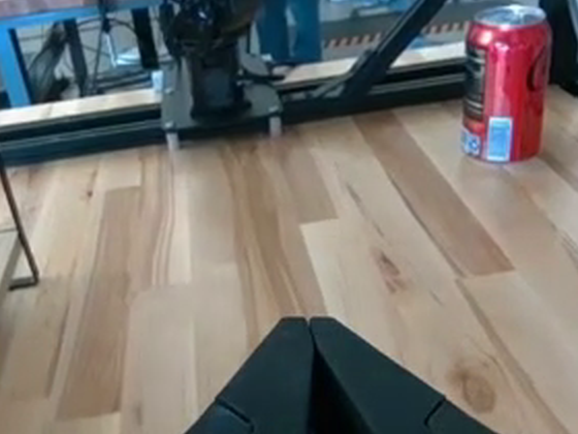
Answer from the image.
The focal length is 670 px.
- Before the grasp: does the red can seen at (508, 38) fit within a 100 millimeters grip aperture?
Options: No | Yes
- Yes
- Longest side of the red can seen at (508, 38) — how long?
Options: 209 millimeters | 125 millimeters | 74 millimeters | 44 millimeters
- 125 millimeters
